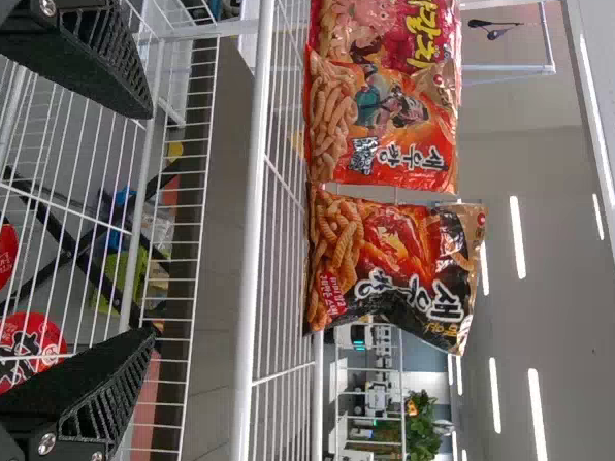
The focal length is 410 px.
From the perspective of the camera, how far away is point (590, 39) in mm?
517

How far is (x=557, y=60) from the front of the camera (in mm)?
1573

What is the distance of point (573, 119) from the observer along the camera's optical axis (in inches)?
58.54

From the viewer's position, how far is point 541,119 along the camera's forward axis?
1.514 metres

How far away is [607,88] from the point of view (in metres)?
0.497

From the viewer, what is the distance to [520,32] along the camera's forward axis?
64.68 inches

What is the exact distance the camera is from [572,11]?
532 millimetres

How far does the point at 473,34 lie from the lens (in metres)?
1.682

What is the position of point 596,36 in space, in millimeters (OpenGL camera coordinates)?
(381, 256, -516)

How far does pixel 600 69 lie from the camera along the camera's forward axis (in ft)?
1.655
